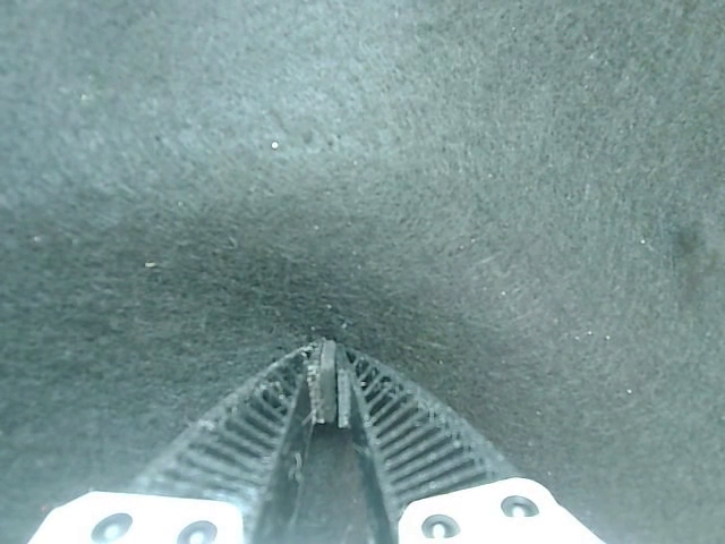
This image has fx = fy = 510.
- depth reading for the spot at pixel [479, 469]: 95 millimeters
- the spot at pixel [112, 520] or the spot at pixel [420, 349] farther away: The spot at pixel [420, 349]
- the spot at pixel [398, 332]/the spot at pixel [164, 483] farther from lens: The spot at pixel [398, 332]
